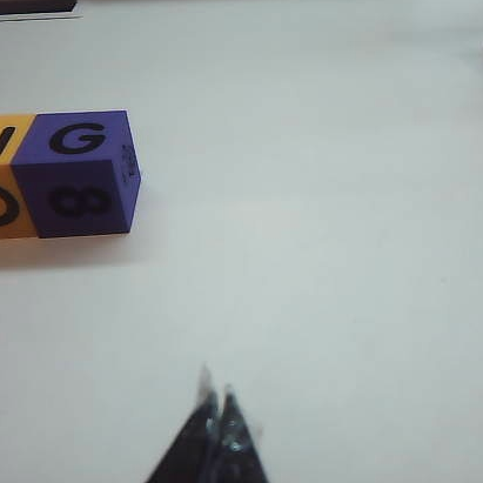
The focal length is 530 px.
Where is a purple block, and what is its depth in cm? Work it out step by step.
Position in the image: (75, 168)
Edges: (16, 177), (138, 170)
Apparent span = sqrt((138 - 16)^2 + (177 - 170)^2) = 122 px
Physical span ≈ 6.8 cm
Depth = focal length * physical span / apparent span = 530 * 6.8 / 122 = 29.5 cm
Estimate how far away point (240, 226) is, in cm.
30.5
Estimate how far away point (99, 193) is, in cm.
28.3
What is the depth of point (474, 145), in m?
0.366
